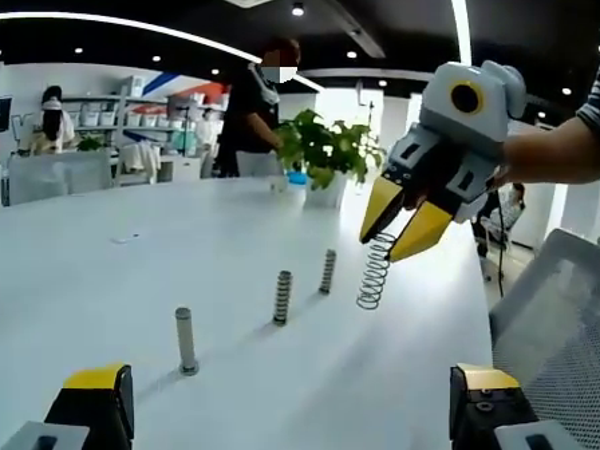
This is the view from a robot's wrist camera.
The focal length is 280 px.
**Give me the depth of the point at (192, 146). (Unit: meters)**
approximately 4.034 m

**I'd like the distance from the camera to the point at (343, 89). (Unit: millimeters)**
approximately 4577 mm

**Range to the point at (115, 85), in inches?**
approximately 142.4 in

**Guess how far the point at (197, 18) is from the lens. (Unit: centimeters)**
approximately 282.3 cm

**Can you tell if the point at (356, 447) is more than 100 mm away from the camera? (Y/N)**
Y

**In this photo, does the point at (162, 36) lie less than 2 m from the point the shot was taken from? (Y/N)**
N

